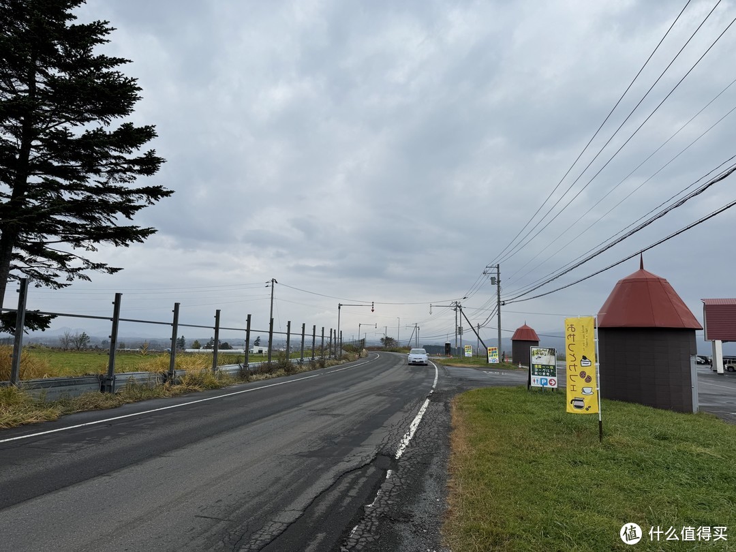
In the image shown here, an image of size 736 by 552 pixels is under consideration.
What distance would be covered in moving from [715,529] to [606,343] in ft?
33.2

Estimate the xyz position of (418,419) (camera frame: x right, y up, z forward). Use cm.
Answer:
(123, -346, 953)

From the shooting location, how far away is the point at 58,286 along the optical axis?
1157 cm

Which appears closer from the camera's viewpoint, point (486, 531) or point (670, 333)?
point (486, 531)

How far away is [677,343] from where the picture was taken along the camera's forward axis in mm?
11633

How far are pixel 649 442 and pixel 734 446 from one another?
5.21ft

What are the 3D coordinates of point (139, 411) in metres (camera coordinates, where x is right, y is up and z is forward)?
(-5.42, -3.23, 9.37)

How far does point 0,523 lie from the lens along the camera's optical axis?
3609 mm

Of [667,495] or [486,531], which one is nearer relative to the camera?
[486,531]

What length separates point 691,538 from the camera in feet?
11.4

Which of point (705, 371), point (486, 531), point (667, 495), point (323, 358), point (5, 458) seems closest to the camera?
point (486, 531)

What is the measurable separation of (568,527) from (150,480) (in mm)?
4684

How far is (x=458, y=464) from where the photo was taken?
5.75 m

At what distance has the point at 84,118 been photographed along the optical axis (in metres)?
10.9

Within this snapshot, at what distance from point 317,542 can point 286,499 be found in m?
1.07

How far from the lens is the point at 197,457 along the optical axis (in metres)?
5.88

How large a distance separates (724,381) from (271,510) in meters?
35.7

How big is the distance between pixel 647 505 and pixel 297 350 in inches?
1743

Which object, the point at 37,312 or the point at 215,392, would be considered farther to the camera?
the point at 215,392

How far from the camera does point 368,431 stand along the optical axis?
8117mm

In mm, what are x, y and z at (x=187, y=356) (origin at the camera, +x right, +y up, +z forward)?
(-7897, -3508, 17297)

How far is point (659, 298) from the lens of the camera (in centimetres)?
1223

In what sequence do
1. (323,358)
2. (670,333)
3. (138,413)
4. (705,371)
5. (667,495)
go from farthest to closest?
(705,371)
(323,358)
(670,333)
(138,413)
(667,495)
